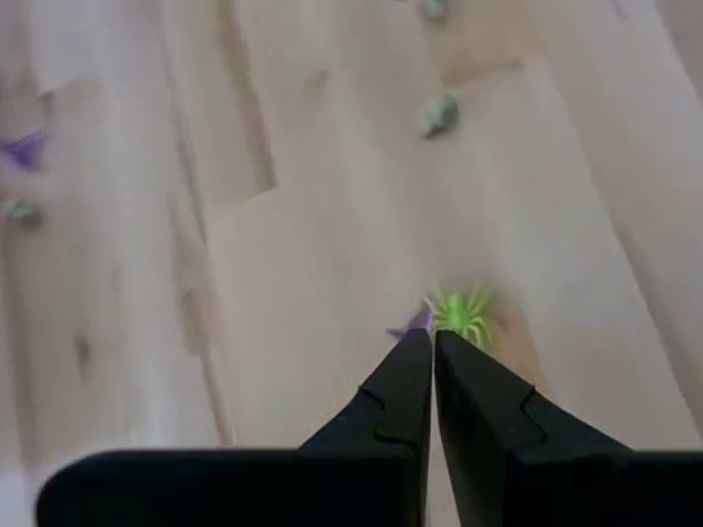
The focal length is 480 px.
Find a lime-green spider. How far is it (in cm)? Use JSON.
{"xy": [459, 309], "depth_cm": 19.4}
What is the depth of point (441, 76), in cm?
21.0
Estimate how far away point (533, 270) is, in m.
0.189
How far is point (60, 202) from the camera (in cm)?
25.8
